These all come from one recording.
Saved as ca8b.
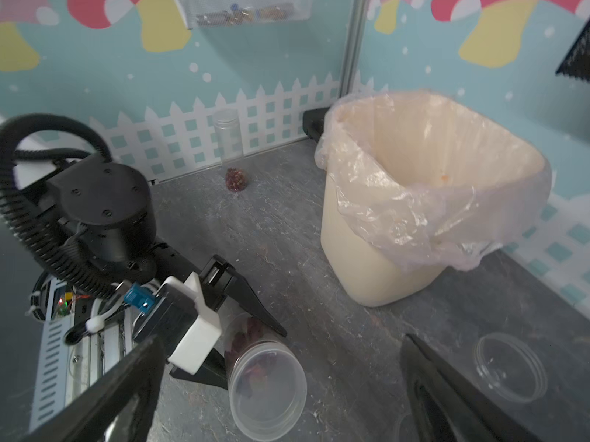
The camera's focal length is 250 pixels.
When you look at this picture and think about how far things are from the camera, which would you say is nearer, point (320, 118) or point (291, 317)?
Point (291, 317).
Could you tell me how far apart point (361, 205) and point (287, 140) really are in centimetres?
64.5 cm.
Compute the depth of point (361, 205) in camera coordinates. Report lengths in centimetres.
27.6 cm.
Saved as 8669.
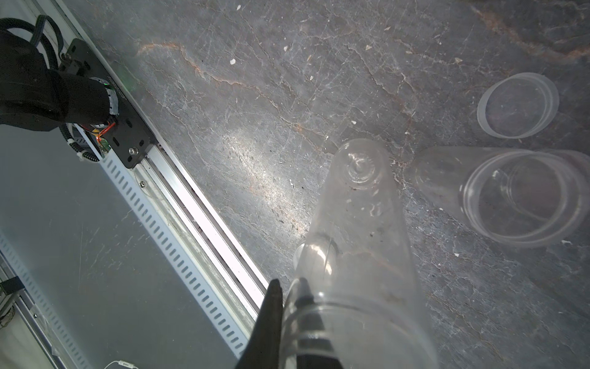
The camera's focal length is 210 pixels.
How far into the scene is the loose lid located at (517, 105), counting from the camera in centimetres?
20.4 cm.
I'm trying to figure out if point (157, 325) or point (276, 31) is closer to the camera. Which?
Point (276, 31).
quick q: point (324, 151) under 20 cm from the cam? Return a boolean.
False
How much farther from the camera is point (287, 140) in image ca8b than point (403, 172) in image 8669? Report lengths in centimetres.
62.5 cm.
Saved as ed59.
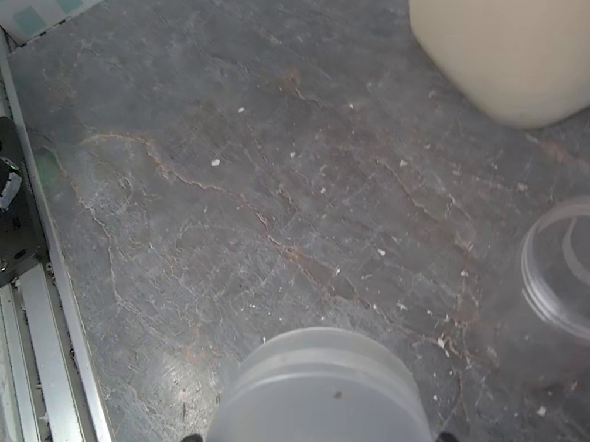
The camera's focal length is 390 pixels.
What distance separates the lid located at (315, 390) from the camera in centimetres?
8.4 cm.
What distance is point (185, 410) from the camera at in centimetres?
26.7 cm.
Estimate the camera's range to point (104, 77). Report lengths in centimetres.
47.2 cm.
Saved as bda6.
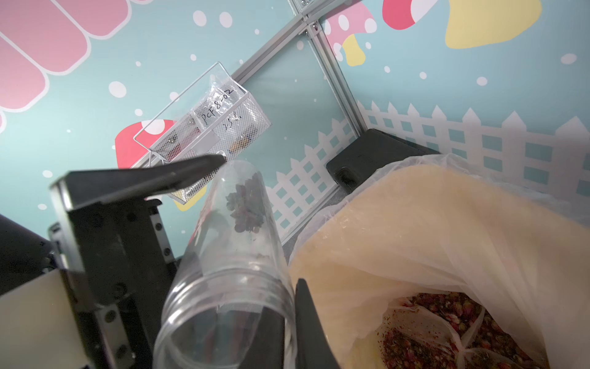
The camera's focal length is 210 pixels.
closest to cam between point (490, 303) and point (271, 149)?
Point (490, 303).
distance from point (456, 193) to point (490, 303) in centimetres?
14.3 cm.
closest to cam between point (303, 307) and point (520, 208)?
Point (303, 307).
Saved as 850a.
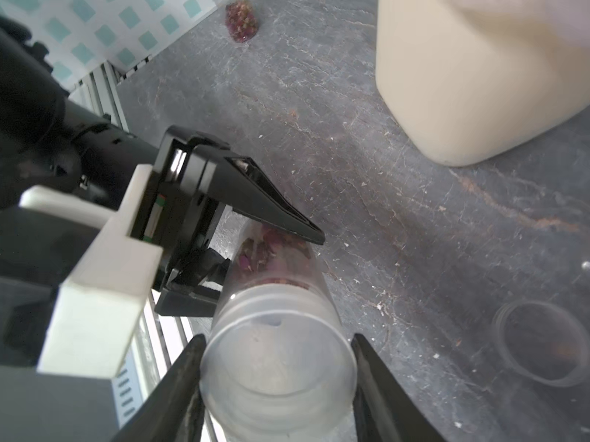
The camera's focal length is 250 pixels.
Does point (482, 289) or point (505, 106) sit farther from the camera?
Point (482, 289).
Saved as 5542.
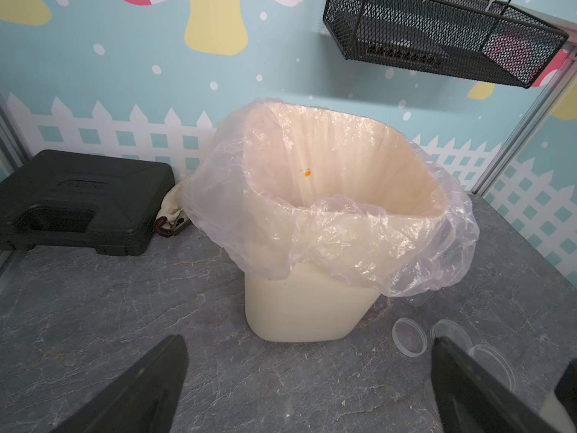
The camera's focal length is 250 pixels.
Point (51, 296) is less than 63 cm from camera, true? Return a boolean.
True
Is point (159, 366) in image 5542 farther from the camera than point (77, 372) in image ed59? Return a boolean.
False
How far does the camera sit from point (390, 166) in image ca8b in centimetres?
42.1 cm.
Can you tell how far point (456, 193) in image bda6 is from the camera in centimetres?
20.3 cm.
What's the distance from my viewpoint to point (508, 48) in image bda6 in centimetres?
28.0 cm.
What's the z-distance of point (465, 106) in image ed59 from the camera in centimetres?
32.9 cm.
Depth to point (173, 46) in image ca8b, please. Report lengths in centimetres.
53.5 cm.
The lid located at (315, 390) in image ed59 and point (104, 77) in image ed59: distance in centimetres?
48.2 cm.
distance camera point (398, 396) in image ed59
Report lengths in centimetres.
8.2 cm.
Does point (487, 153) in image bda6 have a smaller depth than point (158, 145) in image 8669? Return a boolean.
False
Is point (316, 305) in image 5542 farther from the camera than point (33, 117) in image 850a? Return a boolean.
True
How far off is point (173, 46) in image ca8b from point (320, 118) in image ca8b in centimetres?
42.3 cm.
